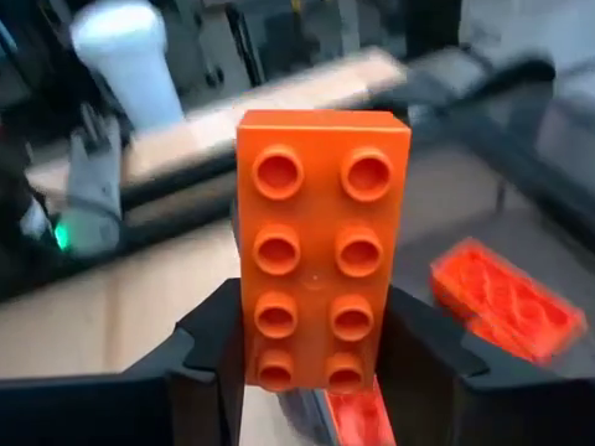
**What's the distance to the orange brick near column 325, row 248 from the camera position, in inches?**
In this image, the depth of the orange brick near column 325, row 248 is roughly 3.1 in.

**does the point at column 412, row 414 sit further than 7.5 in away from the lens**
Nope

**Given the point at column 484, row 426 and the point at column 130, row 257, return the one closer to the camera.**
In the comparison between the point at column 484, row 426 and the point at column 130, row 257, the closer to the camera is the point at column 484, row 426.

**From the camera, how far is the point at column 409, row 358, in inches?**
The point at column 409, row 358 is at a depth of 3.1 in.

